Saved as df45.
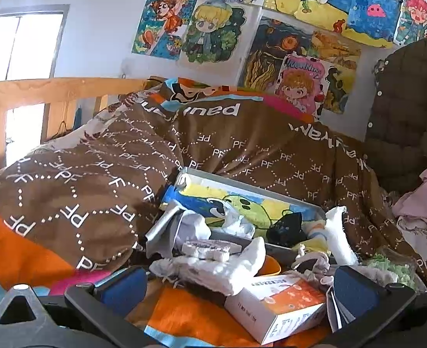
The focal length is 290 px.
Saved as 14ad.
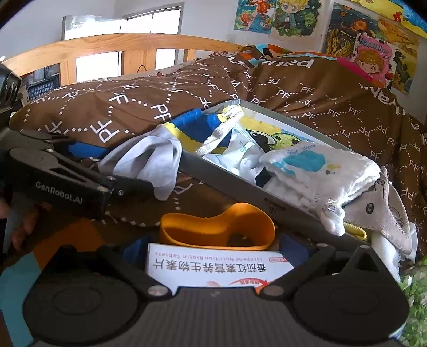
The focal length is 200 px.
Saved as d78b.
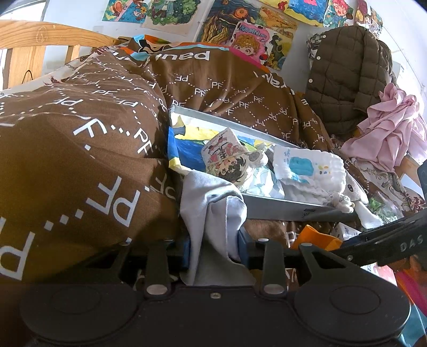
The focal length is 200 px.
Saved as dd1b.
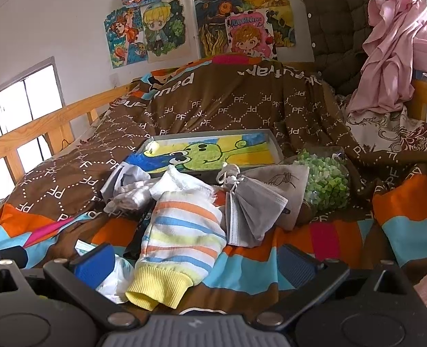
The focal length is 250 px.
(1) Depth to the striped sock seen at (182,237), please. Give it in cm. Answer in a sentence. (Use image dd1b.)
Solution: The striped sock seen at (182,237) appears at a camera distance of 32.2cm.
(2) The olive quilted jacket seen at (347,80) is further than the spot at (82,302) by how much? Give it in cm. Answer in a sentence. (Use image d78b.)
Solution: From the viewpoint, the olive quilted jacket seen at (347,80) is farther than the spot at (82,302) by approximately 63.2cm.
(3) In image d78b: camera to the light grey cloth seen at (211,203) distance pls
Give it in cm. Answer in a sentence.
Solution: The light grey cloth seen at (211,203) has a depth from the camera of 14.0cm.
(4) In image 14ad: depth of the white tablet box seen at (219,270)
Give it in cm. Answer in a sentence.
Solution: The white tablet box seen at (219,270) sits 11.9cm from the camera.
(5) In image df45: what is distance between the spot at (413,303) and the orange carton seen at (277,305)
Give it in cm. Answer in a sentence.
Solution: The distance from the spot at (413,303) to the orange carton seen at (277,305) is 24.5cm.
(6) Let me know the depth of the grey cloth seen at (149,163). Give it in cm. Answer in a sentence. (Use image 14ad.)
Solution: From the lens, the grey cloth seen at (149,163) is about 18.7cm away.
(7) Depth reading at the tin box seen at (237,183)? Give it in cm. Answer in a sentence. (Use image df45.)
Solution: The photo places the tin box seen at (237,183) at a depth of 68.1cm.
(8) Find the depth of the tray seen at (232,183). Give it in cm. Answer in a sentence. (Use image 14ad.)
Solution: The depth of the tray seen at (232,183) is 21.0cm.
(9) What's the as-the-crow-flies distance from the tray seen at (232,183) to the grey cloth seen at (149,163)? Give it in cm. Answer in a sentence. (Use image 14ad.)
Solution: The actual distance between the tray seen at (232,183) and the grey cloth seen at (149,163) is close to 8.8cm.
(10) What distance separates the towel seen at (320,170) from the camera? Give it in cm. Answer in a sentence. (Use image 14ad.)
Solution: The towel seen at (320,170) is at a depth of 19.7cm.
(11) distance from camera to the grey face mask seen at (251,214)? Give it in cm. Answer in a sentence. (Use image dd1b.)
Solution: The photo places the grey face mask seen at (251,214) at a depth of 36.5cm.
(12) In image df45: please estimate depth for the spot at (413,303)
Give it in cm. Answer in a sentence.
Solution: The distance between the lens and the spot at (413,303) is 7.2cm.
